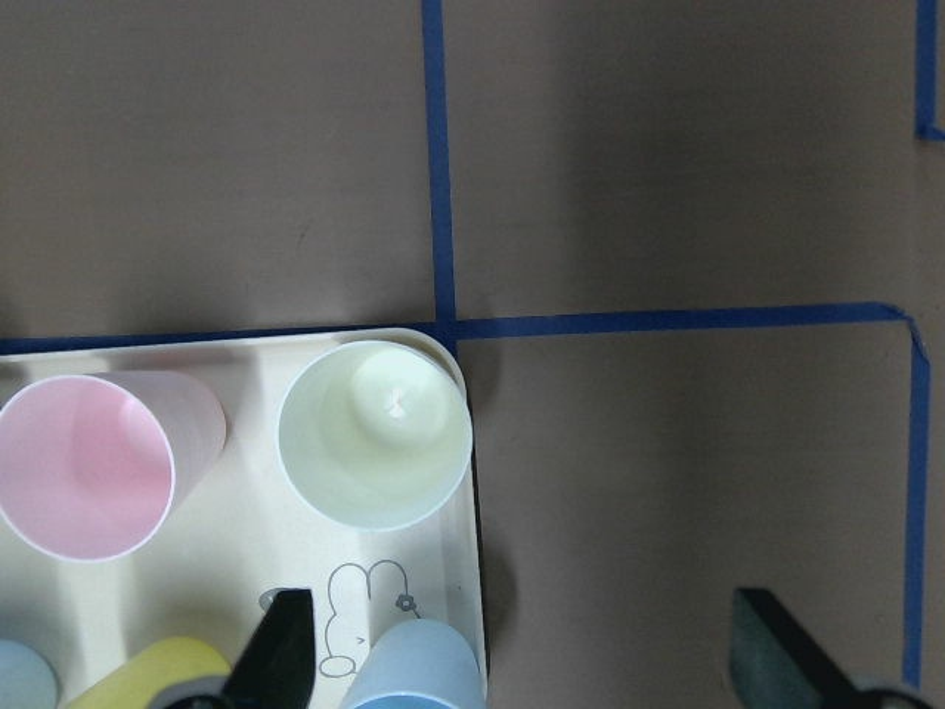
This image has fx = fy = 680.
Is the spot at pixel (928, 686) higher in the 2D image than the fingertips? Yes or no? No.
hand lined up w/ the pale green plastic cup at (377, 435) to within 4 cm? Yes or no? No.
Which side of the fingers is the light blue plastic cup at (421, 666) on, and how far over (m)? 0.038 m left.
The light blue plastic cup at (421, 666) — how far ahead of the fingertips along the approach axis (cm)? 13.6 cm.
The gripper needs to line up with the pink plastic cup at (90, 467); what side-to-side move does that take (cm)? 19.4 cm left.
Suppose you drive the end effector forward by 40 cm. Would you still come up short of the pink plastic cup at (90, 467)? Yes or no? No.
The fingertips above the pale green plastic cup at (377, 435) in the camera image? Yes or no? No.
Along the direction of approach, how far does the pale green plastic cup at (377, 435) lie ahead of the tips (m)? 0.192 m.
